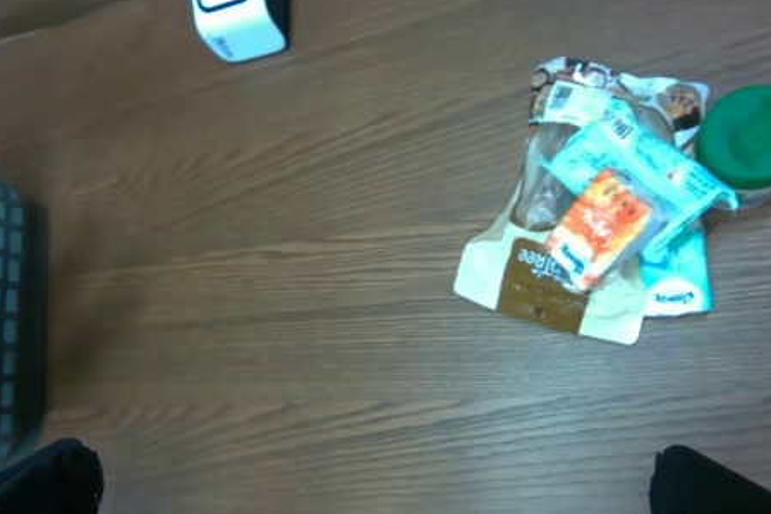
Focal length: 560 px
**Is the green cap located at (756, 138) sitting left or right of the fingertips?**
right

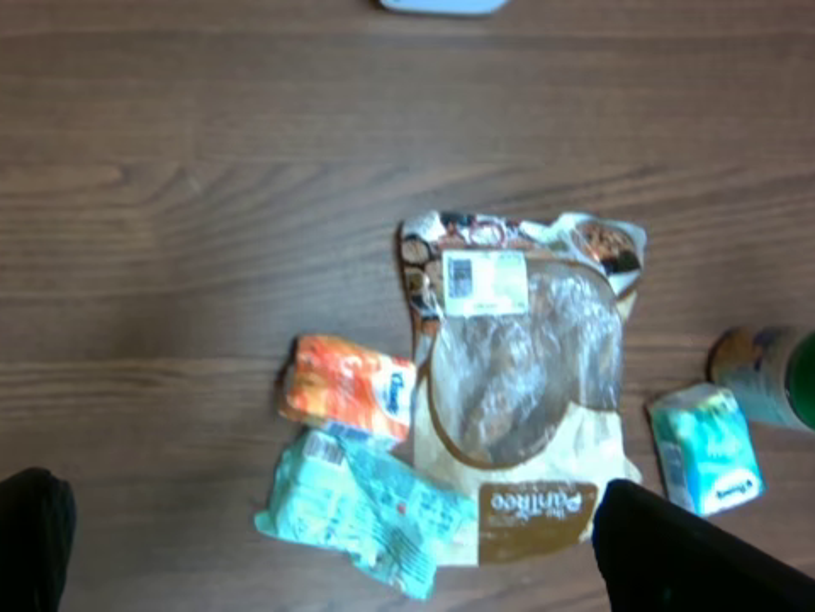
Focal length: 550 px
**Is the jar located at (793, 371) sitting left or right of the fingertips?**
right

